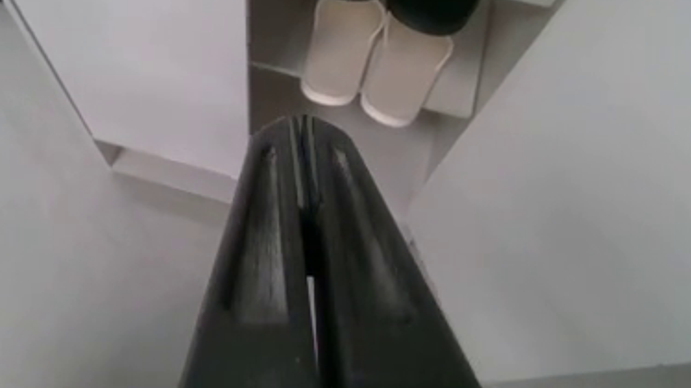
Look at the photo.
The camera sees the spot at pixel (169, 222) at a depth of 116.3cm.
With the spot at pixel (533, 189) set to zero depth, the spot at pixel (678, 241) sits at -16.6cm.
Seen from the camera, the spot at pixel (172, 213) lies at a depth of 116.7cm.
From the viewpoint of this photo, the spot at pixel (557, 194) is 61.6cm away.
